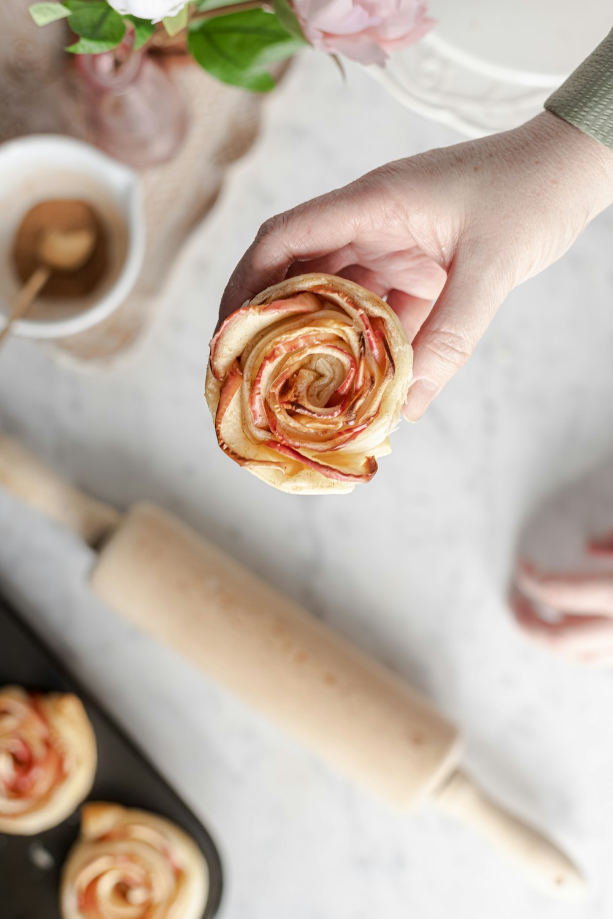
[request] From this vantage point, how far off is the rolling pin handle at column 511, row 837? Roughly is fine.
[reply] 601 millimetres.
[request] Say whether the green leaf at column 243, row 47 is located less than 300 millimetres from the camera that shot this.
[reply] No.
[request] Please give distance of the apple rose pastry at column 309, row 384 from the rolling pin handle at column 511, row 837. Roughly is fine.
[reply] 376 millimetres.
